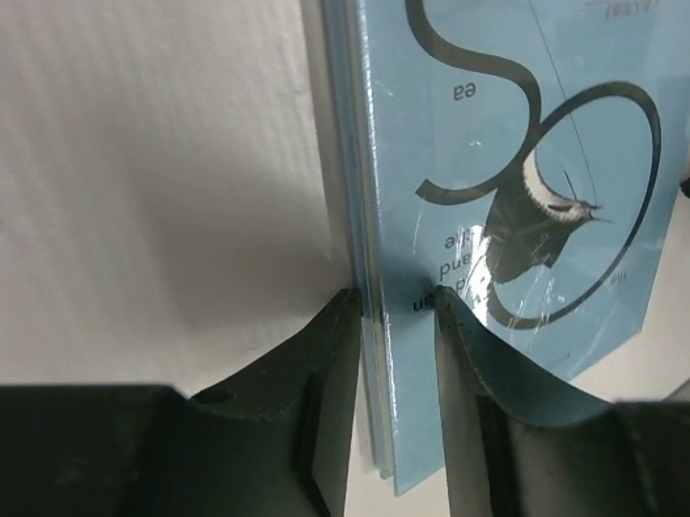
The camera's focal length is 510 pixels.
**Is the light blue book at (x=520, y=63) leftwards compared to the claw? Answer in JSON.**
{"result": false}

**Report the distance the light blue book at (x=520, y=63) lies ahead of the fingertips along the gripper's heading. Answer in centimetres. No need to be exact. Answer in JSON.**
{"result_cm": 4}

